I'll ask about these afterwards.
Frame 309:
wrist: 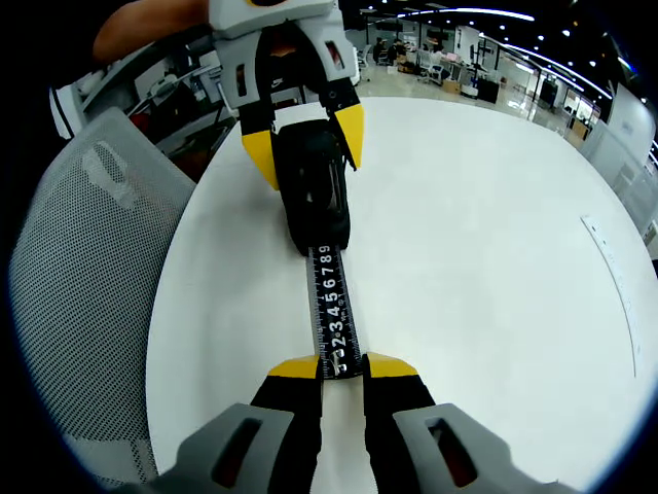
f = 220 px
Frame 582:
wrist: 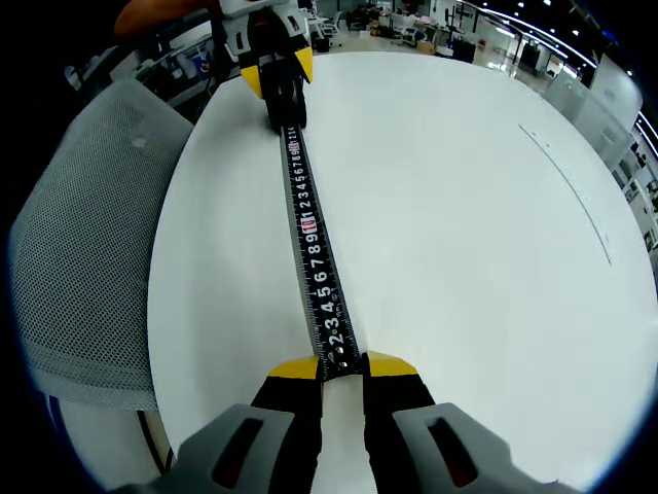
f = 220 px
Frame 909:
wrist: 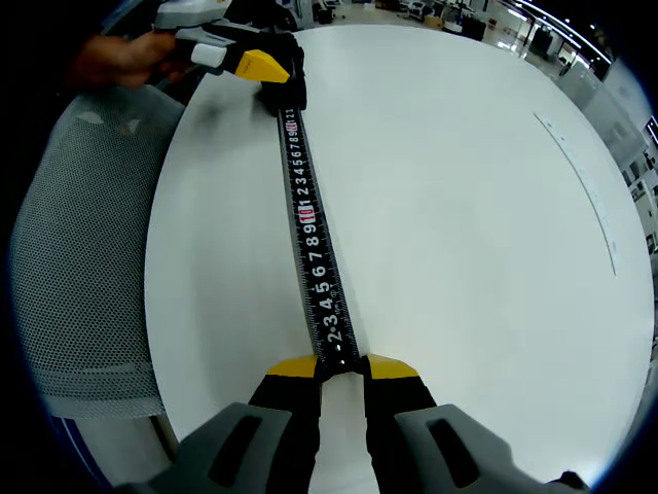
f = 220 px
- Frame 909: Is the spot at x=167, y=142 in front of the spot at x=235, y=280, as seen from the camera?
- no
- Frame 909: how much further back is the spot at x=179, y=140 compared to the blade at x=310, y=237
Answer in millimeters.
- approximately 67 mm
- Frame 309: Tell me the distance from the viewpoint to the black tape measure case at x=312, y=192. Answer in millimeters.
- approximately 133 mm
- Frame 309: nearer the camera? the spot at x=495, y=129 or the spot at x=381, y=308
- the spot at x=381, y=308
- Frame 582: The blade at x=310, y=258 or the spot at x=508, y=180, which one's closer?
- the blade at x=310, y=258
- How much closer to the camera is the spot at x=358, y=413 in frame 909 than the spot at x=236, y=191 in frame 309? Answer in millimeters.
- 119 mm
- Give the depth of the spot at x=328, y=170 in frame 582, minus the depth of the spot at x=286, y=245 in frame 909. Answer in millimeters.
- 44 mm
